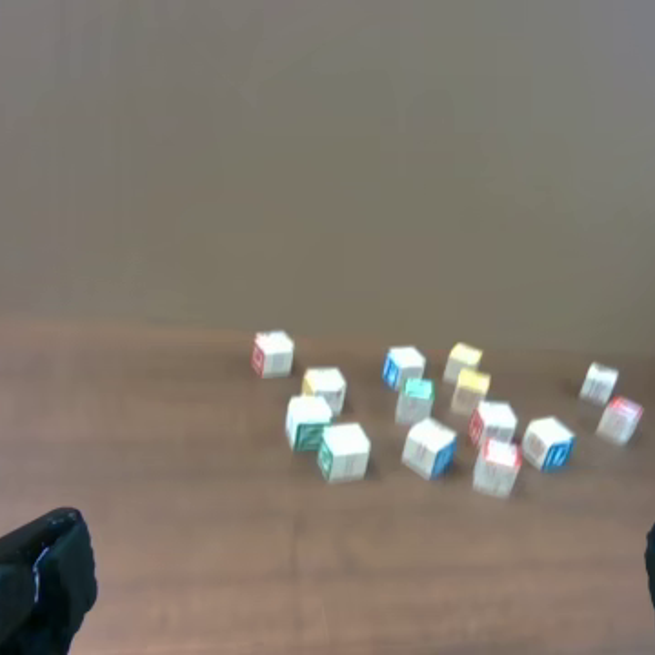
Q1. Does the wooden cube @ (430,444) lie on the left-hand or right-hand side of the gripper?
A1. Right.

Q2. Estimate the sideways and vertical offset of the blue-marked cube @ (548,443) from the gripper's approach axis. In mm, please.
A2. 144 mm to the right and 242 mm down.

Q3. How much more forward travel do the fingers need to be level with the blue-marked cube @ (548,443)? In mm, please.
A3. 345 mm.

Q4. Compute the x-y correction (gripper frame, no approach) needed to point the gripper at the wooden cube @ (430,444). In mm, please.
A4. 38 mm to the right and 218 mm down.

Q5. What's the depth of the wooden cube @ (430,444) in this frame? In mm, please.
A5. 471 mm.

